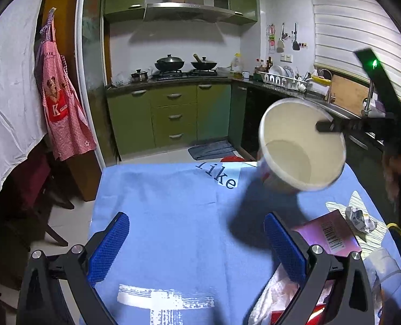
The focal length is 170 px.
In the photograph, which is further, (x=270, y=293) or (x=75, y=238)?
(x=75, y=238)

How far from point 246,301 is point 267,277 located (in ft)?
0.141

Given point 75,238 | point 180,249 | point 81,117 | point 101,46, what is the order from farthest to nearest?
point 101,46 > point 75,238 > point 81,117 > point 180,249

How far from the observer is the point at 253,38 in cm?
160.8

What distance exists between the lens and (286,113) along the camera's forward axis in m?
0.218

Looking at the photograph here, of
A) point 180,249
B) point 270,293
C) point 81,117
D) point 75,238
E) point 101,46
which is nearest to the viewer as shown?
point 270,293

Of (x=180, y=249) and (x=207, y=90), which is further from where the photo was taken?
(x=207, y=90)

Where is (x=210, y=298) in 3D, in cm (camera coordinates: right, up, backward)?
(1.3, -15.8, -14.4)

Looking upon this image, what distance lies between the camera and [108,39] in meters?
1.270

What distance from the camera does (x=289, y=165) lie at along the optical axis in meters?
0.229

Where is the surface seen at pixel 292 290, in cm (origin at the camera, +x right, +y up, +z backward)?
(10.3, -13.7, -11.9)

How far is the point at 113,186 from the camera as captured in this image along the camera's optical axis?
29.2 cm

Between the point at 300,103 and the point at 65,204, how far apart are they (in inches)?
66.47

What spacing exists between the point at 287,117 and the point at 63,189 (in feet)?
6.069

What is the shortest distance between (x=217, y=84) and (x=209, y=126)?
47.2cm

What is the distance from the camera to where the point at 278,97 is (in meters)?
1.081

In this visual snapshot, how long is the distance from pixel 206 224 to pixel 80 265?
20.6cm

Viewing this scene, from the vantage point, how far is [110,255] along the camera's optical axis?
0.239 feet

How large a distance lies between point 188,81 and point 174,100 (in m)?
0.234

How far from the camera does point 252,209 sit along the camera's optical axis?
261 millimetres

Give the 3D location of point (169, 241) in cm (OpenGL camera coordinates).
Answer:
(-4.2, -11.1, -21.2)

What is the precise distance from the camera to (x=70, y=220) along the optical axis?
3.162ft

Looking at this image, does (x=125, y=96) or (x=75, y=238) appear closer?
(x=75, y=238)
